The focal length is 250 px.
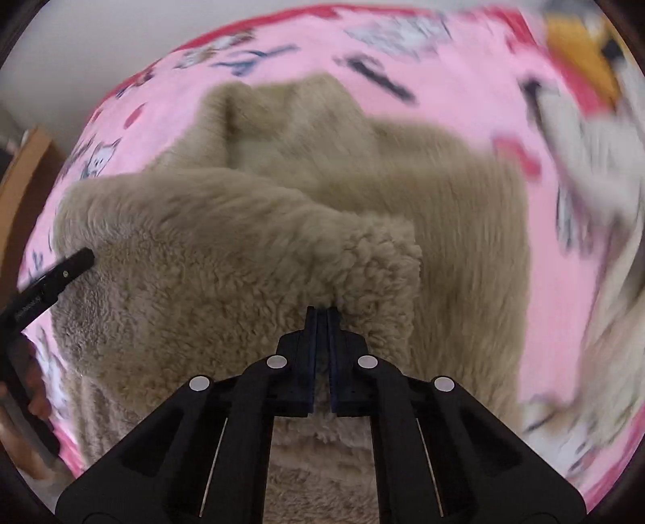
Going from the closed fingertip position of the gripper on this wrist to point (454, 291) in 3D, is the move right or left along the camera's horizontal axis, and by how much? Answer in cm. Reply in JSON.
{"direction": "right", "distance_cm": 8.2}

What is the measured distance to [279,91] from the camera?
0.865 feet

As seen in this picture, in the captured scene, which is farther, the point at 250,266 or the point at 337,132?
the point at 337,132

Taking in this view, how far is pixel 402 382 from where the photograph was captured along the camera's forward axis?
69 mm

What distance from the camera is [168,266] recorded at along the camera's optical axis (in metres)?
0.140

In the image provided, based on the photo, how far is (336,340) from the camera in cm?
9.5

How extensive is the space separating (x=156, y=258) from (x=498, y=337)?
228 millimetres

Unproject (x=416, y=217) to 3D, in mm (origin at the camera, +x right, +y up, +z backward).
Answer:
(63, 24, -154)

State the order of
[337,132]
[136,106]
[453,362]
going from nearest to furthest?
1. [453,362]
2. [337,132]
3. [136,106]

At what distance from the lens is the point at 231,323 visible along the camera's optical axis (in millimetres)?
137

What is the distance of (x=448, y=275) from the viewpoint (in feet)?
0.465

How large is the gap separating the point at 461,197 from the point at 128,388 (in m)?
0.281

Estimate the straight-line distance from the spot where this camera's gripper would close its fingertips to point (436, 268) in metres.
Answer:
0.078

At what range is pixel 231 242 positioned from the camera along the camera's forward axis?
0.438 feet

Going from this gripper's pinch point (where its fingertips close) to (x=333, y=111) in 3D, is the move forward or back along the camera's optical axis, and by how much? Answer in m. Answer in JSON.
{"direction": "forward", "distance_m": 0.083}

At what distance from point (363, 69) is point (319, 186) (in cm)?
27.9

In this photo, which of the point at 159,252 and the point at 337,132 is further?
the point at 337,132

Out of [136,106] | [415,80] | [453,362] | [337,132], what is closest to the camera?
[453,362]

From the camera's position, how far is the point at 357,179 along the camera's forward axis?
16.6 centimetres

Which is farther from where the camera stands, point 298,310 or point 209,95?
point 209,95

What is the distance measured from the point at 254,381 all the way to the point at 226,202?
0.099 m

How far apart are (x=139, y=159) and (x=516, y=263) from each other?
0.503 metres

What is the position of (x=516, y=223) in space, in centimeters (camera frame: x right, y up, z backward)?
(13.9, 2.2, -13.5)

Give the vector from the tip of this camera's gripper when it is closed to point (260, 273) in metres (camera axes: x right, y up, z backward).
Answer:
(-0.034, 0.026, -0.003)

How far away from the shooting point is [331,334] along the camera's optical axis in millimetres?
99

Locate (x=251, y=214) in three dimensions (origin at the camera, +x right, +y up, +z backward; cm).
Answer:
(-3.8, 2.2, -13.0)

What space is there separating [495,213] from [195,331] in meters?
0.215
